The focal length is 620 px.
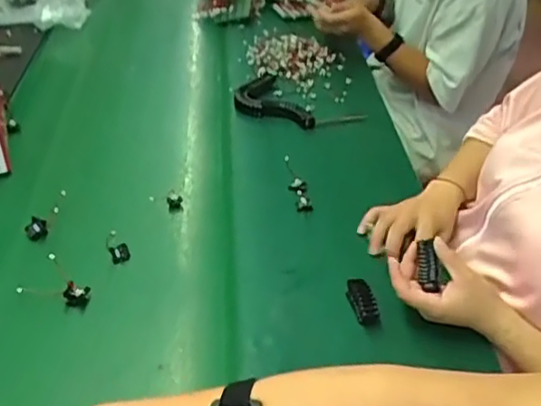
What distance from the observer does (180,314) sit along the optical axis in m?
0.719

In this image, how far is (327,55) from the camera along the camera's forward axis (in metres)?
1.467

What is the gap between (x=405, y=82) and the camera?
5.132ft

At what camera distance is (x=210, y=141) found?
1068mm

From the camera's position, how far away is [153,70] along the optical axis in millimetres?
1311

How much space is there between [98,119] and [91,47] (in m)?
0.544

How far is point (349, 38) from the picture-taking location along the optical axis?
1577mm

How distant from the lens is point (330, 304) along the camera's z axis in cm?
75.7

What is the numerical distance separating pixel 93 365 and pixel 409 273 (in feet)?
1.235

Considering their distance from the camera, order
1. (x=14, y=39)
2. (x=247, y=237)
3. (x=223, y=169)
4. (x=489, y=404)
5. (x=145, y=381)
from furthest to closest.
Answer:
(x=14, y=39)
(x=223, y=169)
(x=247, y=237)
(x=145, y=381)
(x=489, y=404)

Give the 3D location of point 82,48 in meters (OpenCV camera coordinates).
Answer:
(-0.462, -0.378, 1.519)

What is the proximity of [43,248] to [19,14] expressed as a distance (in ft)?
3.034

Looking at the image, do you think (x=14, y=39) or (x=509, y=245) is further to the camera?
(x=14, y=39)

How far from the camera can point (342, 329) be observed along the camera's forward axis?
736mm

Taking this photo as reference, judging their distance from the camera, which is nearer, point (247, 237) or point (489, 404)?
point (489, 404)

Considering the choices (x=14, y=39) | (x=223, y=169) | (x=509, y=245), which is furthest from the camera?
(x=14, y=39)

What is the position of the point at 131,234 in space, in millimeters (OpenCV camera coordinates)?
(-190, 43, 849)

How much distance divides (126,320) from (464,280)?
1.313 feet

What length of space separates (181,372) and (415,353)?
27.0 cm

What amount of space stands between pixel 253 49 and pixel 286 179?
612mm

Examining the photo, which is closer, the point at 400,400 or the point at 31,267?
the point at 400,400

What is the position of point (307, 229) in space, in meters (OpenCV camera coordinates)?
(0.055, 0.040, 0.923)

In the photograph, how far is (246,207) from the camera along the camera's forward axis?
936mm
